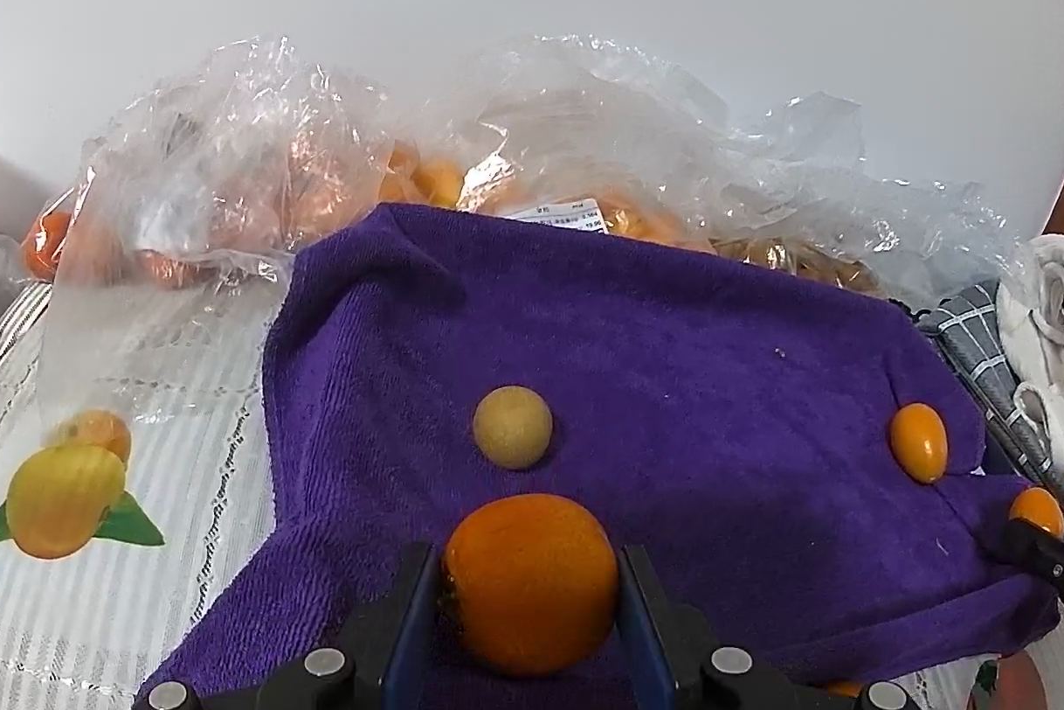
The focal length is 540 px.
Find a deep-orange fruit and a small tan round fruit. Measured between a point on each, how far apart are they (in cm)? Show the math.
Deep-orange fruit: pixel (531, 583), depth ≈ 9.9 cm
Small tan round fruit: pixel (511, 426), depth ≈ 16.8 cm
Gap across the image ≈ 3.0 cm
Depth gap = 16.8 − 9.9 = 6.9 cm
Straight-line distance = √(gap across the image² + depth gap²) = √(3.0² + 6.9²) = 7.5 cm
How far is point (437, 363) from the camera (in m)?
0.206
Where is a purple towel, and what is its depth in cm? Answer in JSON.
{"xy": [666, 358], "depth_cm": 24.4}
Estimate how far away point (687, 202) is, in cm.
28.6
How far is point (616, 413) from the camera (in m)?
0.210
